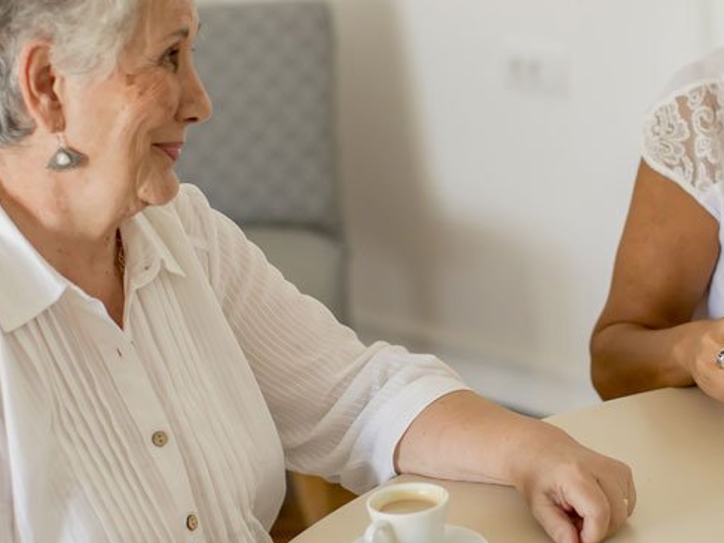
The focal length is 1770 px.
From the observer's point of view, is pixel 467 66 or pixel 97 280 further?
pixel 467 66

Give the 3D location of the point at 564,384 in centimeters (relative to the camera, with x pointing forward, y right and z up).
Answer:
(369, 42, -24)

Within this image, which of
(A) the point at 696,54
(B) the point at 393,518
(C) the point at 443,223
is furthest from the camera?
(C) the point at 443,223

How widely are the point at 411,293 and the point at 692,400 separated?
220cm

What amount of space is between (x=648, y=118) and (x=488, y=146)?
62.6 inches

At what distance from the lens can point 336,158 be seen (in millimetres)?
3726

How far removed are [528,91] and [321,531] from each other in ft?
6.78

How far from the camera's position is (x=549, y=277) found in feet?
12.0

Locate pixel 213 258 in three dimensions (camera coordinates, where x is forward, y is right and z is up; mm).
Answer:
(1783, -148, 14)

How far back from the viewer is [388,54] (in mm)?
3838

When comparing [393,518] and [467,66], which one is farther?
[467,66]

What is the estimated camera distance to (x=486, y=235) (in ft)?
12.4

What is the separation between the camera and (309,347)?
6.00 feet

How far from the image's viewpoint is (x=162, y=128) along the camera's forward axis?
1.55 metres

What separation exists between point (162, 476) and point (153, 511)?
33 mm

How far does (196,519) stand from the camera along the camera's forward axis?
1593 mm

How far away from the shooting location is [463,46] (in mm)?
3660

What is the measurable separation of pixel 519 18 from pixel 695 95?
4.76 ft

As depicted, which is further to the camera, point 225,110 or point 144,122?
point 225,110

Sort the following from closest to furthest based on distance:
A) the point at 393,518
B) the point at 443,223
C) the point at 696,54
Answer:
the point at 393,518, the point at 696,54, the point at 443,223

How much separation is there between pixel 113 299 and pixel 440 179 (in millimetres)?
2246

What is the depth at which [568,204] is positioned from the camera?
11.6ft

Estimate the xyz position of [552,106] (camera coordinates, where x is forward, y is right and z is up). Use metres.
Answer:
(3.51, 0.38, 0.33)
